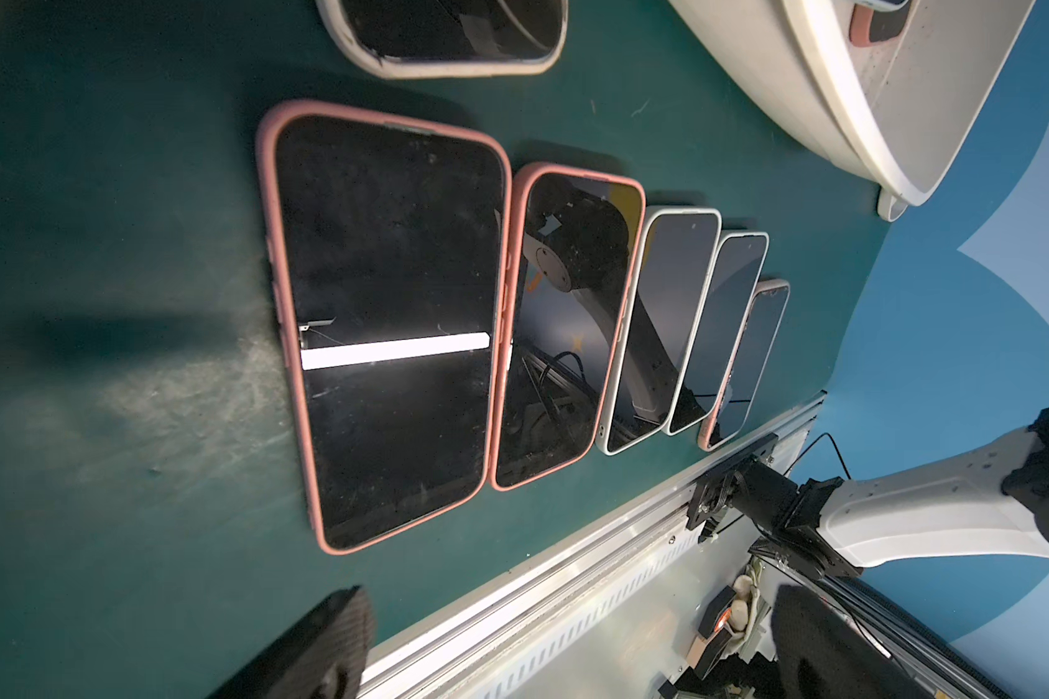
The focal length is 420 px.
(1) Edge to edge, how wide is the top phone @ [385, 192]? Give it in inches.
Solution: Around 2.9 in across.
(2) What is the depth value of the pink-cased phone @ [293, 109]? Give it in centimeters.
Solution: Estimated at 10.4 cm.
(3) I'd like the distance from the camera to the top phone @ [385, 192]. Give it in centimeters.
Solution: It's about 12.6 cm away.
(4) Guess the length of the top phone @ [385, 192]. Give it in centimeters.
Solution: Roughly 14.9 cm at its longest.
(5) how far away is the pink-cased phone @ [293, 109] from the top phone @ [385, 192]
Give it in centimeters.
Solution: It's about 2.8 cm.
